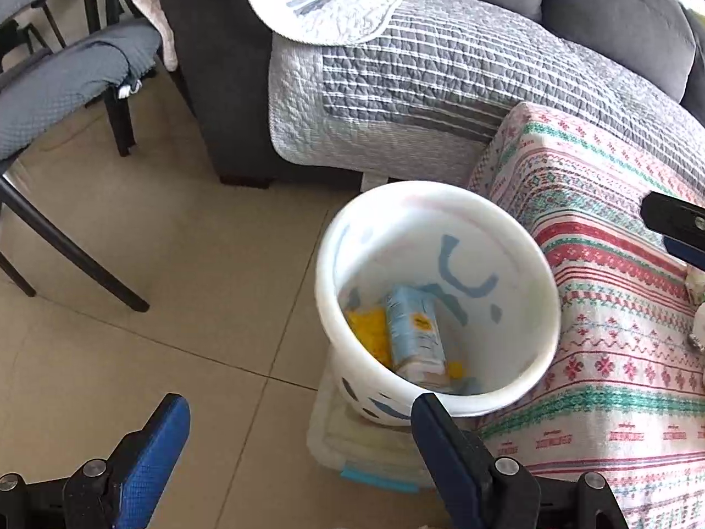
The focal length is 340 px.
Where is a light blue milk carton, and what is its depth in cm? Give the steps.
Position in the image: (415, 331)
Opposite edges: (389, 343), (439, 334)
Apparent span = sqrt((439 - 389)**2 + (343 - 334)**2) = 51 px
Physical span ~ 5.2 cm
Distance = focal length * physical span / apparent span = 340 * 5.2 / 51 = 34.7 cm
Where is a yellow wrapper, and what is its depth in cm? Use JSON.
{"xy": [368, 331], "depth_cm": 36.7}
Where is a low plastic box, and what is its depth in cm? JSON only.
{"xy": [362, 449], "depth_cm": 33.4}
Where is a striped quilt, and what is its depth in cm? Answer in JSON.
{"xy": [423, 64], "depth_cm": 34.8}
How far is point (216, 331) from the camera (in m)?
0.551
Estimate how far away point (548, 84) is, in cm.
29.6
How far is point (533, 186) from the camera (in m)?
0.262
